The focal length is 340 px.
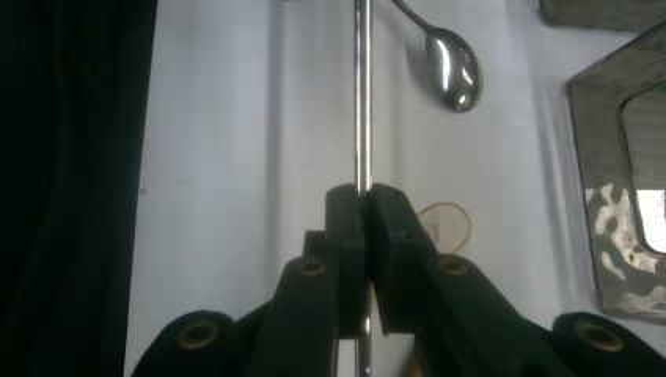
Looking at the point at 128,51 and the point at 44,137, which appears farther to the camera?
the point at 128,51

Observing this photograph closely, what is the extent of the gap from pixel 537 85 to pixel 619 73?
41 millimetres

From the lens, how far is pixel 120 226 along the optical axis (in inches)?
6.17

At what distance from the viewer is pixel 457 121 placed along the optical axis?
20.1 centimetres

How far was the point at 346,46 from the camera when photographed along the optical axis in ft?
0.65

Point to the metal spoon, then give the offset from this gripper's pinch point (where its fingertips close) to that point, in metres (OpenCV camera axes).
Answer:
(454, 62), offset (0.062, -0.082, 0.084)

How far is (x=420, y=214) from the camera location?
7.27 inches

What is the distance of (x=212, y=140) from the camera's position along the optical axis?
0.560ft

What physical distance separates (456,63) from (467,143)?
47 millimetres

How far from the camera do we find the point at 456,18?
0.22 metres

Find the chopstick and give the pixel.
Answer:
[362, 95]

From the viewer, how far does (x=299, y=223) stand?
6.73 inches

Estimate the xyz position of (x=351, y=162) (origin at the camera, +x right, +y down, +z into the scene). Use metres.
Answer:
(0.010, -0.015, 0.183)

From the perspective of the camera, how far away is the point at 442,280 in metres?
0.07

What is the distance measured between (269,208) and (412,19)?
0.14 metres

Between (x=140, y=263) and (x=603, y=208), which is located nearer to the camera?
(x=140, y=263)

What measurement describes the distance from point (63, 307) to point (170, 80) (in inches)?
5.19

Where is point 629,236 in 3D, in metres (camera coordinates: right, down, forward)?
(0.155, 0.024, 0.177)

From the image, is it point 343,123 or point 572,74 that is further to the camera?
point 572,74
